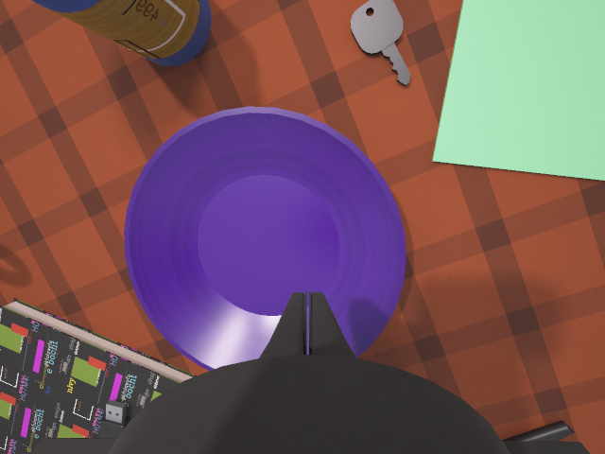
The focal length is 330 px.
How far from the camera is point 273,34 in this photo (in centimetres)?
17.9

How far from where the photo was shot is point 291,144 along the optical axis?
6.83 inches

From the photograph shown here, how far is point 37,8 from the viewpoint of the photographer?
19.3 centimetres

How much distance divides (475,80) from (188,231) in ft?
0.586

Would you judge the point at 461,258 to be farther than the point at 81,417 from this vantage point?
No

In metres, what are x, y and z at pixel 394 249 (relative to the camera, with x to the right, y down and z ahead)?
(0.047, 0.011, 0.169)

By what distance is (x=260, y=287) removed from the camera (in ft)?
0.671

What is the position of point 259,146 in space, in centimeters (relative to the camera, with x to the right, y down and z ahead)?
(-2.3, -4.4, 17.9)

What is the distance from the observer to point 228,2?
0.586 feet

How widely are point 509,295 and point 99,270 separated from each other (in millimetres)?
258

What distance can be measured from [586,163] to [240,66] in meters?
0.189

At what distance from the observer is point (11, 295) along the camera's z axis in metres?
0.237

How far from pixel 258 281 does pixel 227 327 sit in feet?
0.116

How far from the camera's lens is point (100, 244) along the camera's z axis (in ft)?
0.717

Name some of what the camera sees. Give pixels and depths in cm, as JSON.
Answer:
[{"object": "plug", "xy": [113, 420], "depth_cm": 22.2}, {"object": "book", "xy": [67, 378], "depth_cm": 22.9}, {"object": "tile", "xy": [527, 88], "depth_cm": 16.5}, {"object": "key", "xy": [380, 33], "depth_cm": 16.8}, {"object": "plate", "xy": [261, 234], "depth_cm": 19.8}]

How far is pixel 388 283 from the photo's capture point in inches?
6.88

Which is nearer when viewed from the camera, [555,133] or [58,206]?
[555,133]
